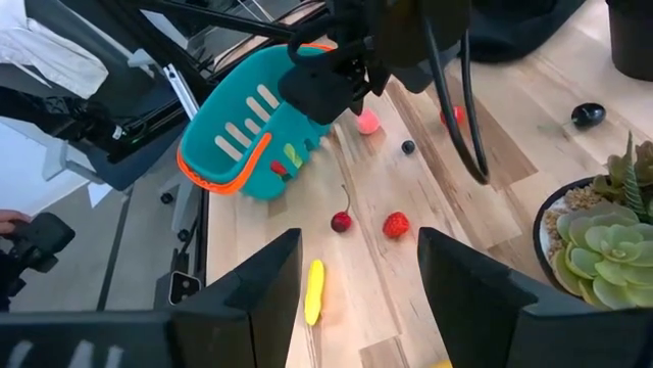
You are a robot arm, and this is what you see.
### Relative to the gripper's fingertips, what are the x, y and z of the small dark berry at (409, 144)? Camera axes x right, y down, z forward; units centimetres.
(8.0, -6.6, 28.2)

